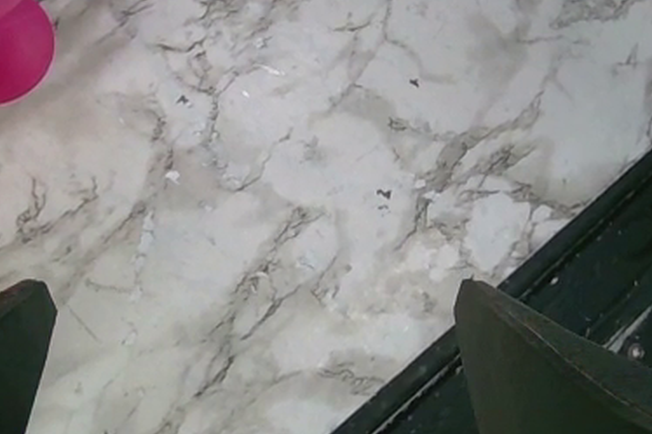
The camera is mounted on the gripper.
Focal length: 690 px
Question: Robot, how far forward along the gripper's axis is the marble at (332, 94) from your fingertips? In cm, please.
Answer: 25.4 centimetres.

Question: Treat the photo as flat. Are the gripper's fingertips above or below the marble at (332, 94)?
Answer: Below.

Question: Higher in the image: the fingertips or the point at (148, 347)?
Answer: The fingertips.

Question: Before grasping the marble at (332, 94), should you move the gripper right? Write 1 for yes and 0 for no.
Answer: 1

